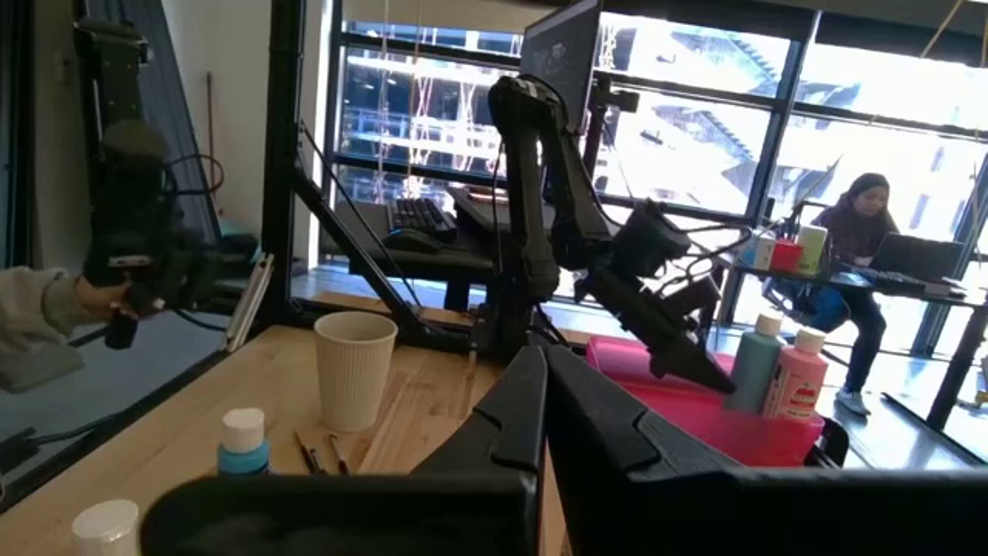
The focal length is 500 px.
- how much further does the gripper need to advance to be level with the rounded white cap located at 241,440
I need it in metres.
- 0.185 m
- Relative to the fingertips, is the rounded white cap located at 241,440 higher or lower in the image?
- lower
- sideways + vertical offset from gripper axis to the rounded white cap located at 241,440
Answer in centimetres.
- 19.1 cm to the left / 16.9 cm down
